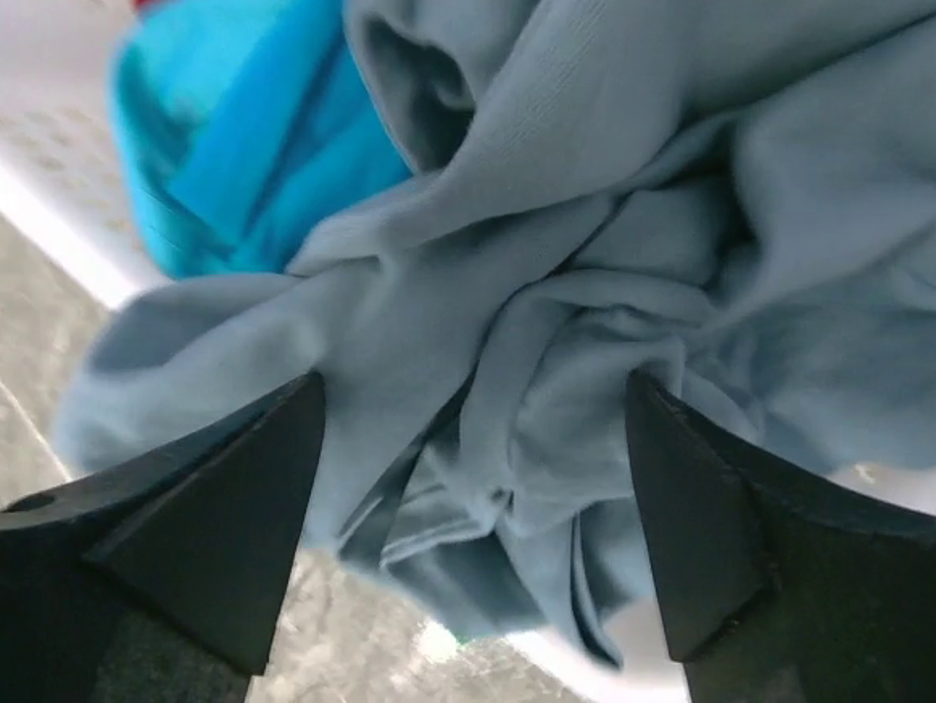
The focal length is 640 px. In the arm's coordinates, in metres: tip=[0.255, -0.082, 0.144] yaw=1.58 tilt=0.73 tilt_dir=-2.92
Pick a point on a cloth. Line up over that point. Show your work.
Cloth: pixel (701, 150)
Where the gripper would land: (471, 391)
Offset right in the image ~ 0.050 m
Offset up in the image ~ 0.055 m
Image right, in the arm's axes = (cos(yaw), sin(yaw)) = (cos(1.58), sin(1.58)) = (-0.009, 1.000)
Image up, in the arm's axes = (-sin(yaw), cos(yaw)) = (-1.000, -0.009)
Move = offset right * image right + offset up * image up = 0.050 * (-0.009, 1.000) + 0.055 * (-1.000, -0.009) = (-0.055, 0.050) m
New position = tip + move = (0.255, -0.082) + (-0.055, 0.050) = (0.200, -0.032) m
Length of the move = sqrt((-0.055)**2 + 0.050**2) = 0.074 m
Lined up before moving (within 0.02 m)? 0.074 >= 0.02, so no
